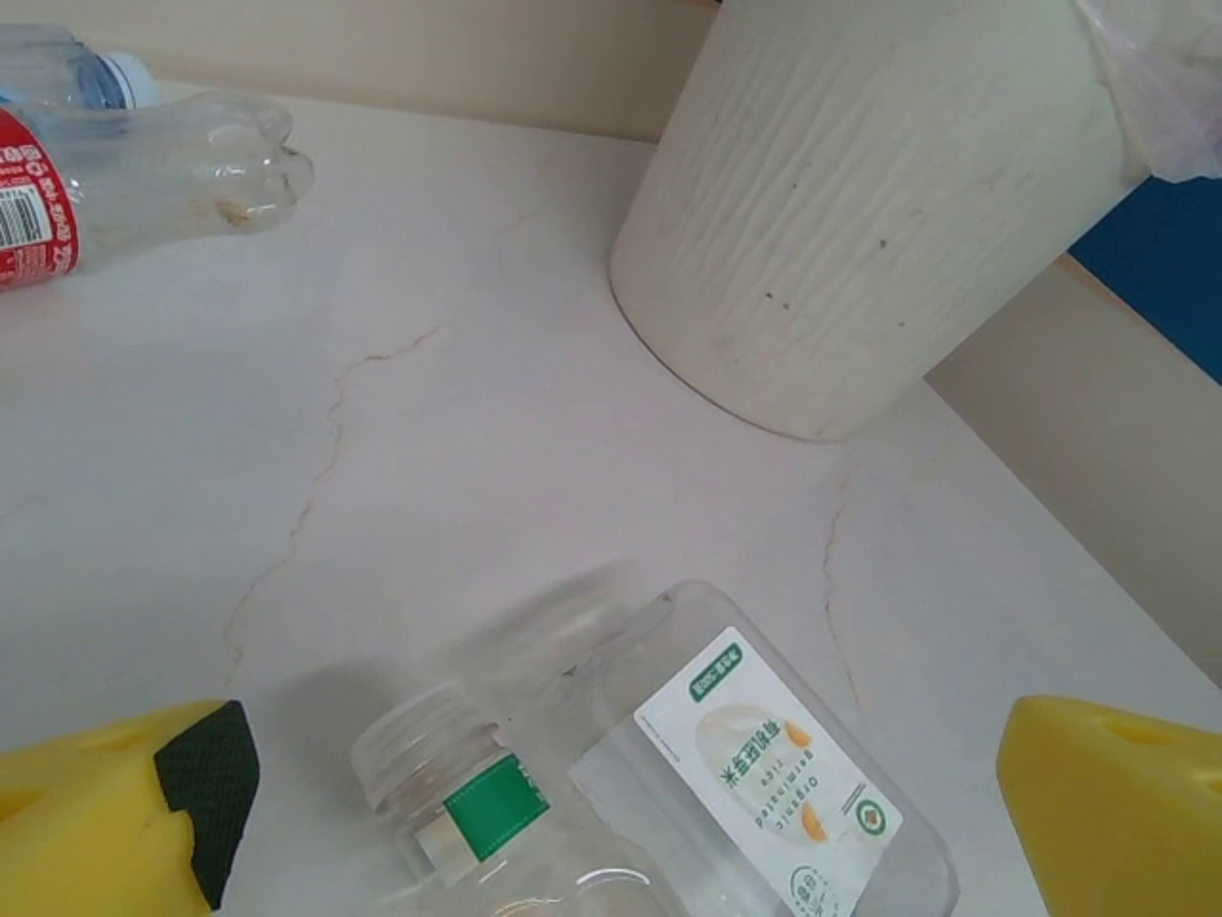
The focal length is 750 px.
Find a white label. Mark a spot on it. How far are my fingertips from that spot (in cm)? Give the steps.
Where the fingertips would meet: pixel (624, 736), depth ≈ 9.4 cm
White label: pixel (757, 759), depth ≈ 24.5 cm
Forward = object depth - fingertip depth = 24.5 - 9.4 = 15.1 cm
Right of the fingertips ≈ 4.6 cm
Down from the fingertips ≈ 6.4 cm
Straight-line distance = √(forward² + right² + down²) = √(15.1² + 4.6² + 6.4²) = 17.0 cm
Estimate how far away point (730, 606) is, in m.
0.28
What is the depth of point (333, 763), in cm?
23.5
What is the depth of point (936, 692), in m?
0.38
